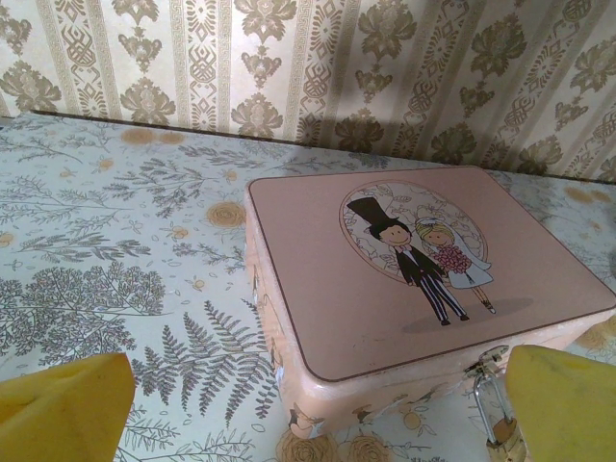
sideways offset of the brass padlock at (500,431) from fingertips = 12.6 cm to the right.
the pink box at (414,270) lateral offset from the jaws = 6.8 cm to the right.
in-hand camera vertical offset from the tool axis to the brass padlock at (500,431) = 15.9 cm down.
